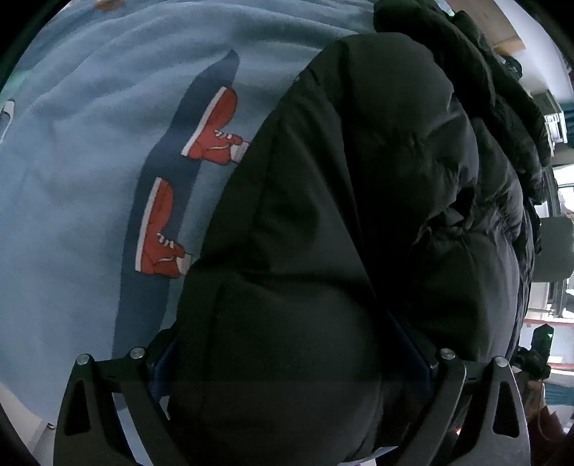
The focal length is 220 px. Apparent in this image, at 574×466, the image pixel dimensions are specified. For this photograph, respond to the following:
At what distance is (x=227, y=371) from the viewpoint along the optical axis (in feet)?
0.20

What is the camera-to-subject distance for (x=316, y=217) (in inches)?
3.29

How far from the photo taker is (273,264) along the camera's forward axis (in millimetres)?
79

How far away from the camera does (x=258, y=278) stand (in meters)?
0.08

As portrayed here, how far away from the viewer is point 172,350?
0.224 ft

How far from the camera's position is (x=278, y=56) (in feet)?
0.38

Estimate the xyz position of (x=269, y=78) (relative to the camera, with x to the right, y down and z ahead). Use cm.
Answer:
(-1.4, -10.8, 11.4)

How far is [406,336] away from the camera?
0.257 ft

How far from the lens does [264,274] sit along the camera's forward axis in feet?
0.26

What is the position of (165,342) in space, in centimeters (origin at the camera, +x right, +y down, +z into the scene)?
(-5.1, 4.0, 7.1)

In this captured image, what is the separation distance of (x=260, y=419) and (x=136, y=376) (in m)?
0.04

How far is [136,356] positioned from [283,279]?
6.6 centimetres

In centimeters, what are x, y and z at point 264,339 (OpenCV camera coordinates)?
(-0.9, 3.2, 6.7)

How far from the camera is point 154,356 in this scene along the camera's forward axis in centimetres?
6.2
